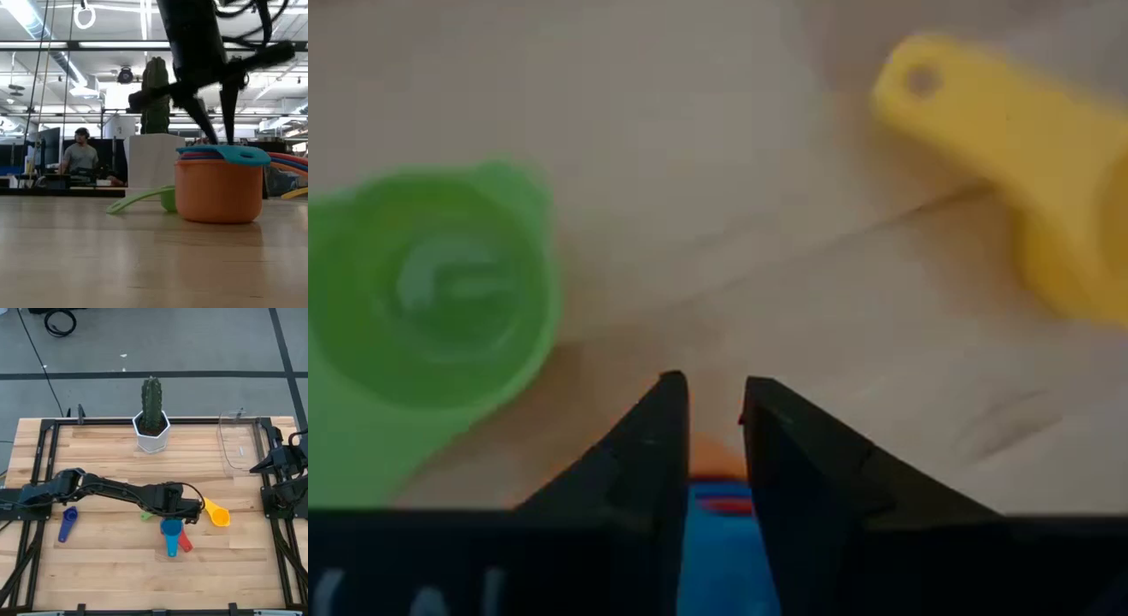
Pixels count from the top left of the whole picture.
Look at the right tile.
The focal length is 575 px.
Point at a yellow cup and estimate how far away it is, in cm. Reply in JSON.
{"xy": [1092, 192], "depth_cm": 16.9}
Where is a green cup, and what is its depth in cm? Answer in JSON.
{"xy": [428, 287], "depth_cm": 14.4}
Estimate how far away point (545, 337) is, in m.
0.139
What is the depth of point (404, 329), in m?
0.144
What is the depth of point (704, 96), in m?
0.176
